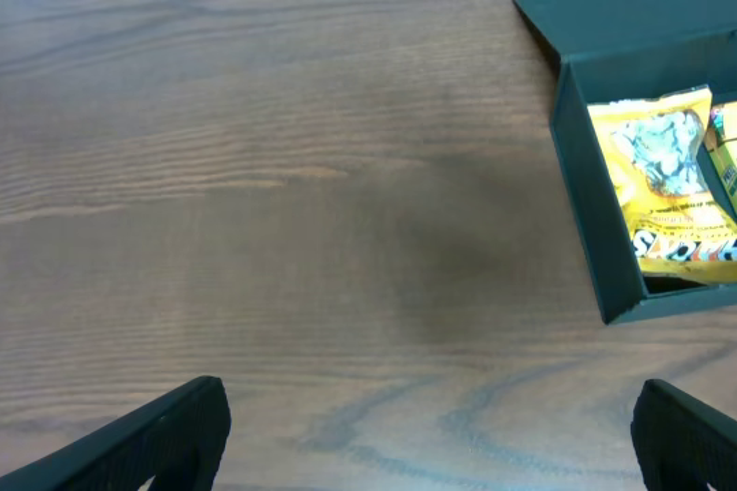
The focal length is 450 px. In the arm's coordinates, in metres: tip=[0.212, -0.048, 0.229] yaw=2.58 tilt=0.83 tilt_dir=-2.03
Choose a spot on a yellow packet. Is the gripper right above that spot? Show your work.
Yellow packet: at (691, 244)
Where the gripper would land: (460, 413)
Error right in the picture: about 0.162 m
Error up in the picture: about 0.110 m
Picture right, in the arm's axes = (cos(yaw), sin(yaw)) = (cos(2.58), sin(2.58)) = (-0.846, 0.533)
Picture up, in the arm's axes = (-sin(yaw), cos(yaw)) = (-0.533, -0.846)
Move = error right * picture right + error up * picture up = 0.162 * (-0.846, 0.533) + 0.110 * (-0.533, -0.846) = (-0.196, -0.007) m
New position = tip + move = (0.212, -0.048) + (-0.196, -0.007) = (0.016, -0.055) m
Length of the move = sqrt((-0.196)^2 + (-0.007)^2) = 0.196 m
Lined up (within 0.02 m)? 0.196 >= 0.02, so no
